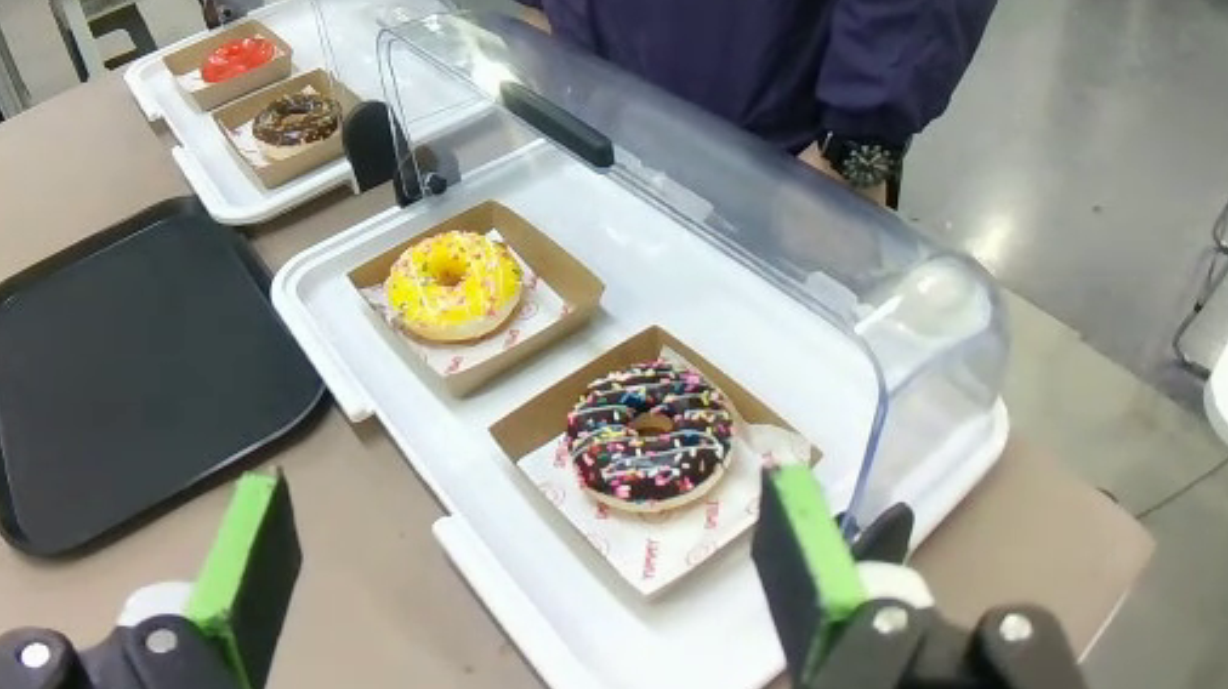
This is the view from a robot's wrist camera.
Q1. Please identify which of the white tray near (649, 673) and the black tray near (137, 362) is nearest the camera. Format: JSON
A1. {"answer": "white tray"}

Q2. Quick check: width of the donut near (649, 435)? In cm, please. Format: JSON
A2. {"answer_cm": 9.0}

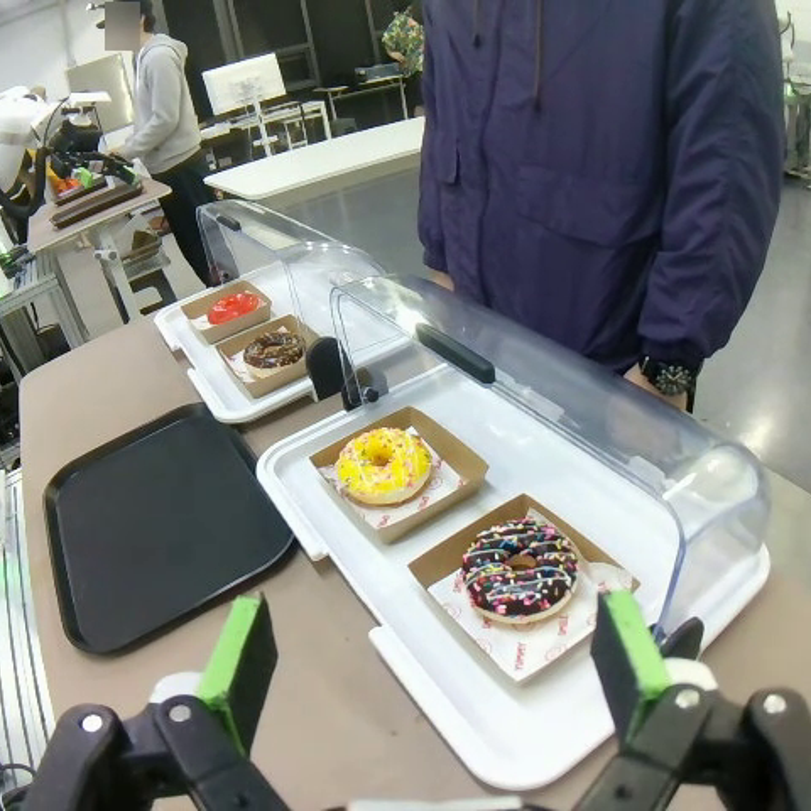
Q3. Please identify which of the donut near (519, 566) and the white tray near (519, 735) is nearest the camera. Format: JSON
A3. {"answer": "white tray"}

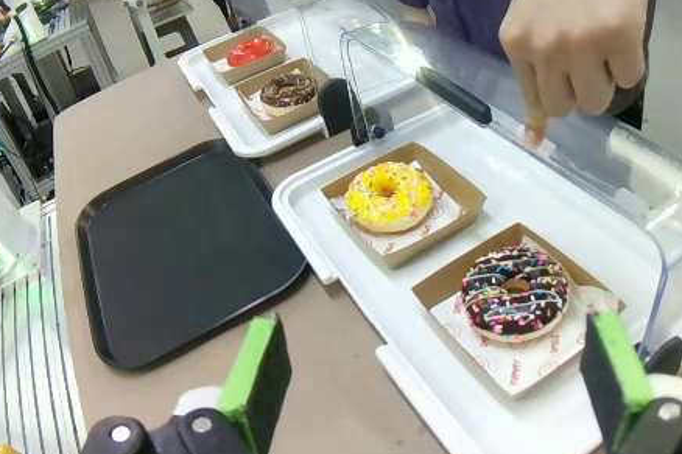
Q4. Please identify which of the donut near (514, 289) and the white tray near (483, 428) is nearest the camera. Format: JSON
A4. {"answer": "white tray"}

